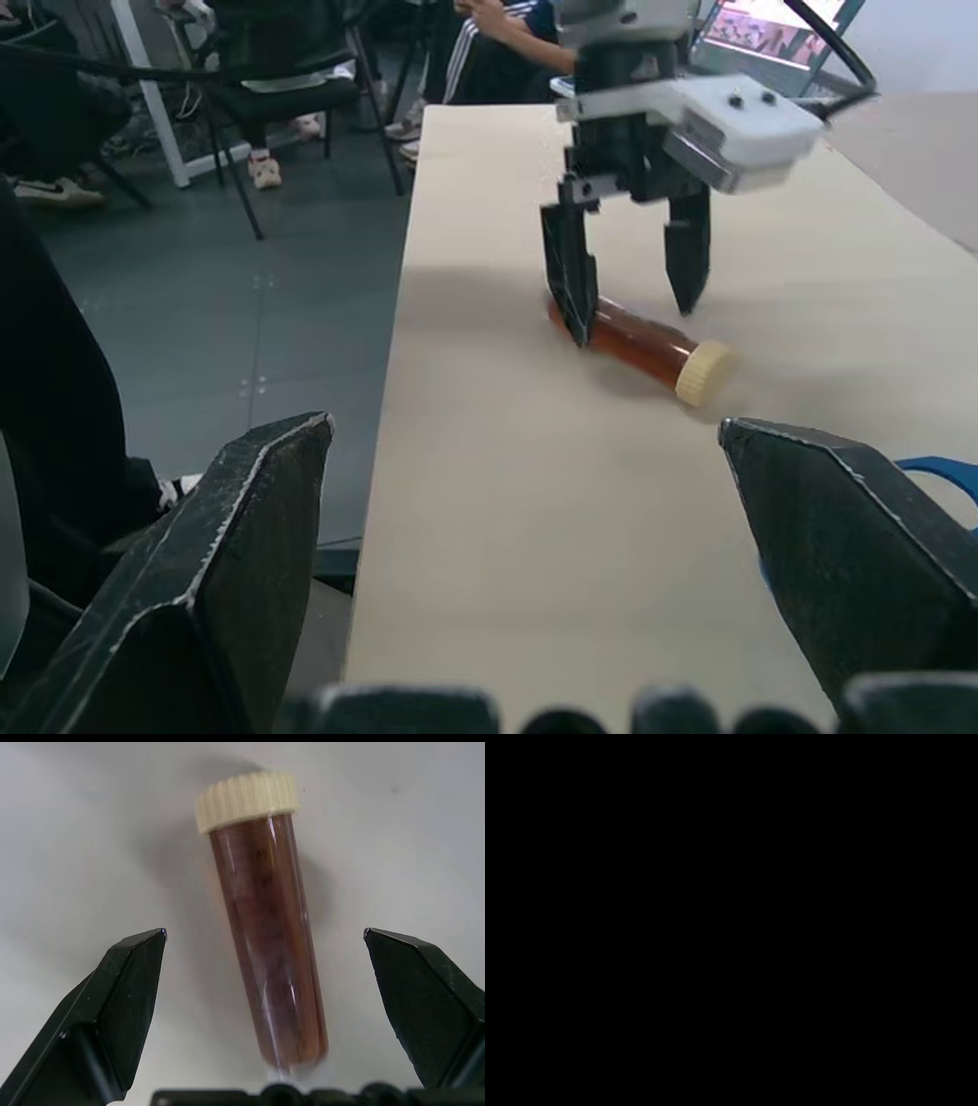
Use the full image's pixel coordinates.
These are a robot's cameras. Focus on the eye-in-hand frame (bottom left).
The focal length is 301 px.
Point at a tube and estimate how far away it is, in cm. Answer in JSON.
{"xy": [267, 939], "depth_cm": 10.4}
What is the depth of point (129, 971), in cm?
7.2
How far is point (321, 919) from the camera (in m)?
0.12
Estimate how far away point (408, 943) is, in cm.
7.9
